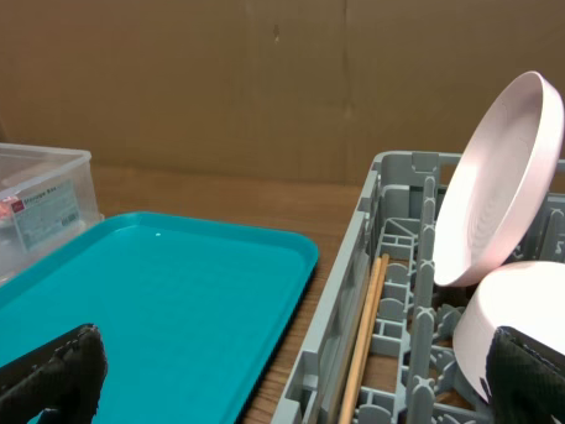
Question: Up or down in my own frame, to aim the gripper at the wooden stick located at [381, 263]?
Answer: down

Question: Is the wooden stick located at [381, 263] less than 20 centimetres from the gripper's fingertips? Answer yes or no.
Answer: no

